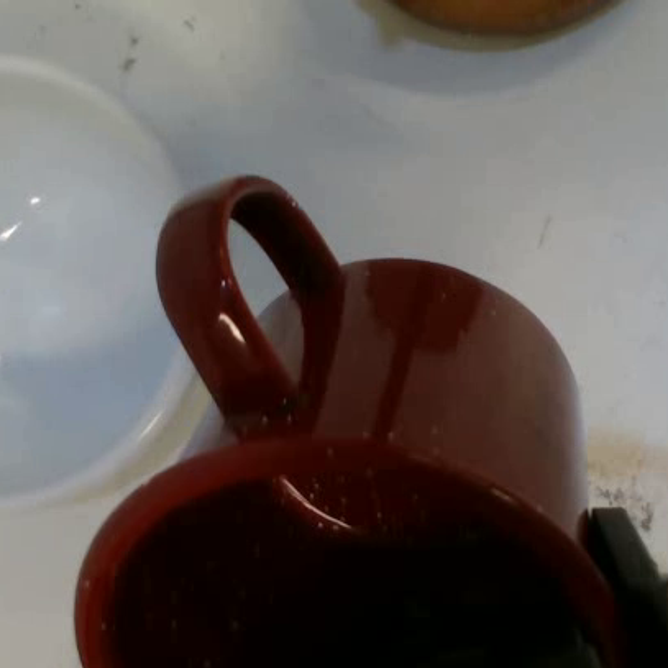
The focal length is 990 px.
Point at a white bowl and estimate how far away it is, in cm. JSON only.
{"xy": [12, 281], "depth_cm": 38.9}
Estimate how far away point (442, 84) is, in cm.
37.0
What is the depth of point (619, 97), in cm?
35.8
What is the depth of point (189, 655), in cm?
17.6
